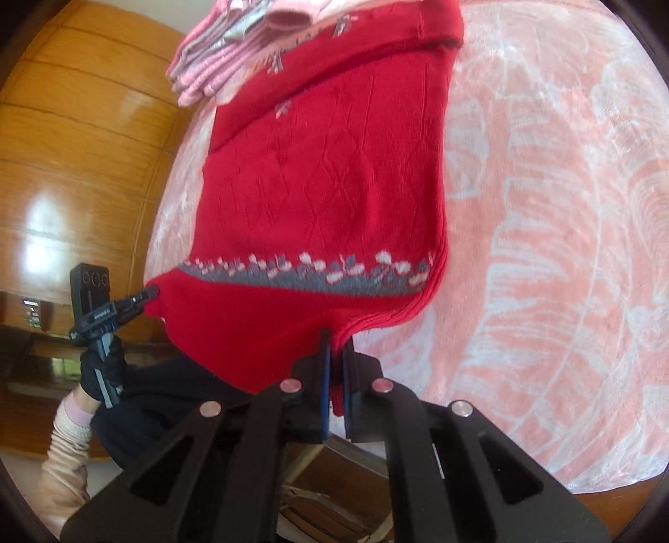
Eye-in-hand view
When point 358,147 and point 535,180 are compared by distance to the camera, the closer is point 535,180.
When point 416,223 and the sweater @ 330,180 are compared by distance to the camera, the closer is point 416,223.
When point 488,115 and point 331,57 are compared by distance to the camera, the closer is point 488,115.
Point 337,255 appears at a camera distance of 21.5cm.
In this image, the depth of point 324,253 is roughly 22.3cm.
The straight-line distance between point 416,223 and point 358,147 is 9.6cm.
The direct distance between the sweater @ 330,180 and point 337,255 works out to 7.4cm.
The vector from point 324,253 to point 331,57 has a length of 26.9cm.
